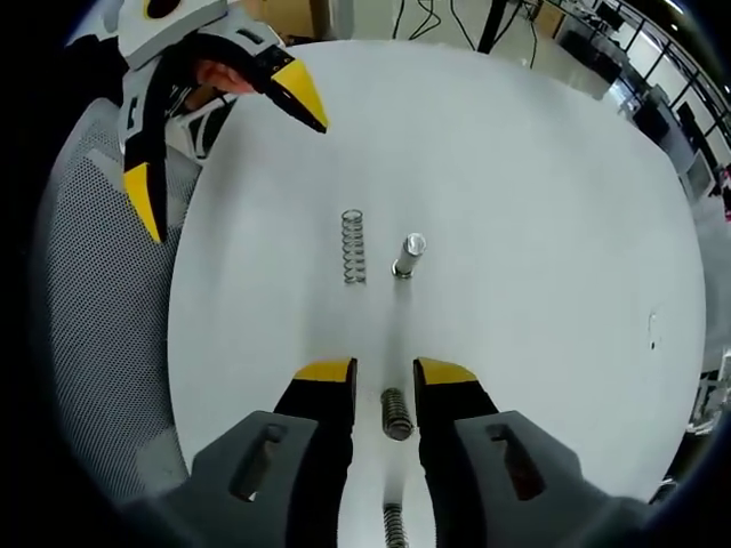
what depth is the surface at x=493, y=236 at
1. 27 centimetres
2. 9 centimetres
3. 13 centimetres
4. 19 centimetres
4
Tell me whether the surface at x=209, y=287 is closer to the camera than the surface at x=521, y=402.
1. Yes
2. No
2
The surface at x=302, y=95 or the surface at x=345, y=265, farther from camera?
1. the surface at x=345, y=265
2. the surface at x=302, y=95
1
Kindly provide the distance between the surface at x=209, y=287 and the loose spring at x=355, y=244.
1. 9 centimetres
2. 13 centimetres
3. 20 centimetres
4. 29 centimetres
2
How far is it from the surface at x=493, y=236 over to the surface at x=302, y=95?
1. 18 centimetres
2. 12 centimetres
1
